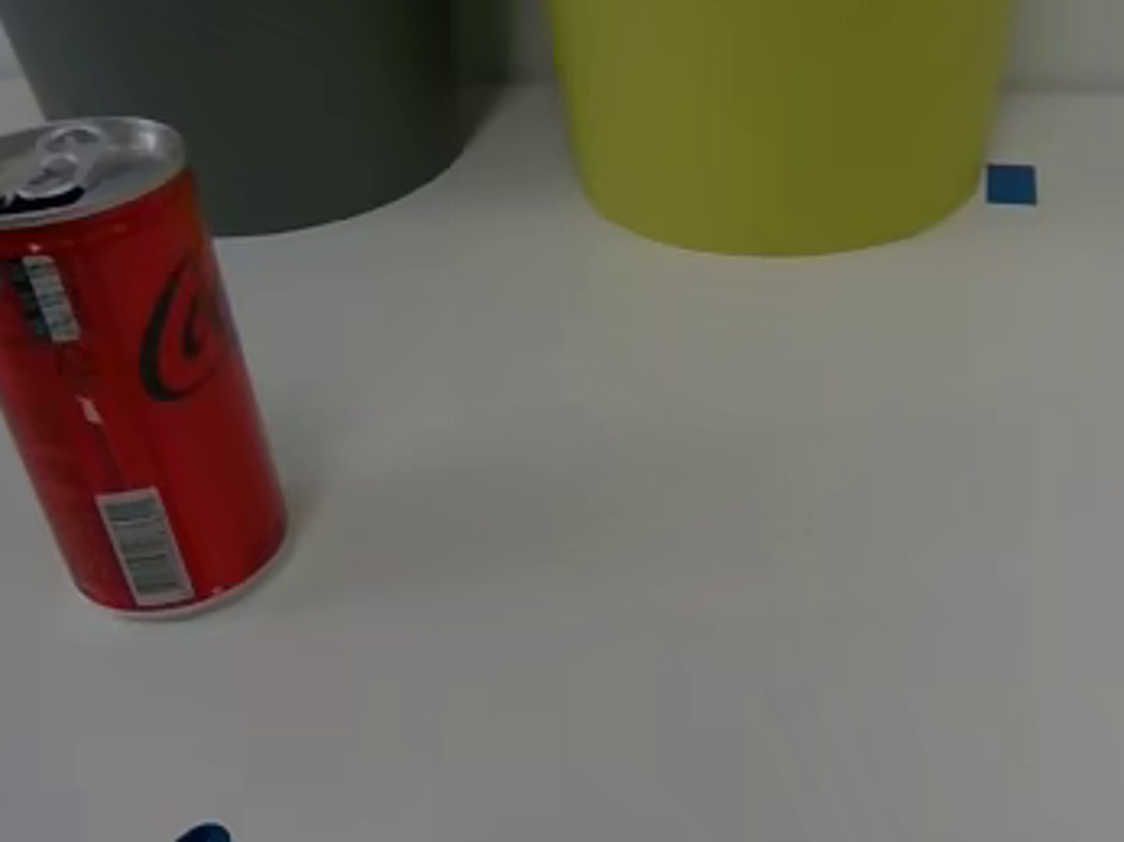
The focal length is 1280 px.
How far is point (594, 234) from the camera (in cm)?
46.4
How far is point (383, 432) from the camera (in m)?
0.361
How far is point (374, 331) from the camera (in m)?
0.409
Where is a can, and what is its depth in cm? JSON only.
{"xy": [111, 367], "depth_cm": 25.7}
